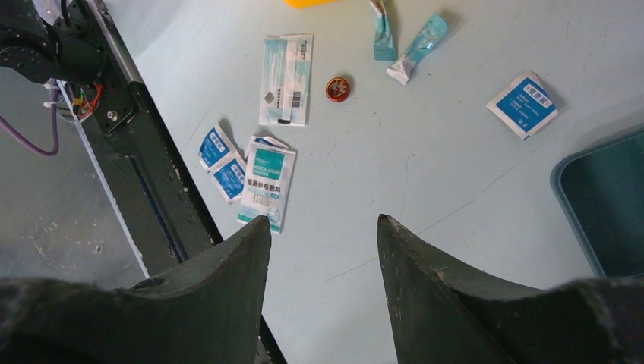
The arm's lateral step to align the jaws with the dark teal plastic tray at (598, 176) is 24.1 cm right.
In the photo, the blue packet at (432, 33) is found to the right of the gripper.
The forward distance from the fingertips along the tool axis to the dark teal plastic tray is 10.4 cm.
